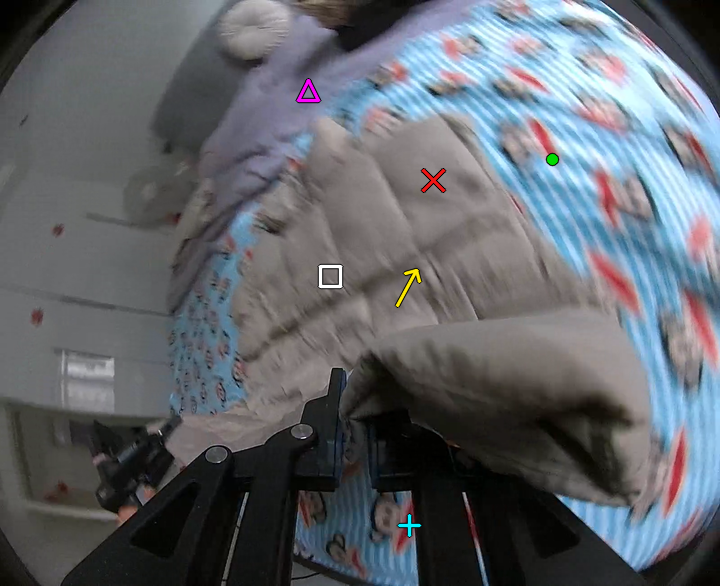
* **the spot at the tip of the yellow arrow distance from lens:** 26.9 cm.
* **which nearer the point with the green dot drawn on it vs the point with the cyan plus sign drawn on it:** The point with the green dot drawn on it.
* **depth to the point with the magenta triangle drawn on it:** 56.9 cm.
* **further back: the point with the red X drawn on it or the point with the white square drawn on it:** The point with the white square drawn on it.
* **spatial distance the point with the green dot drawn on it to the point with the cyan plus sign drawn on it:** 42.6 cm.
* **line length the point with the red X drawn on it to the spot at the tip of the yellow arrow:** 9.7 cm.
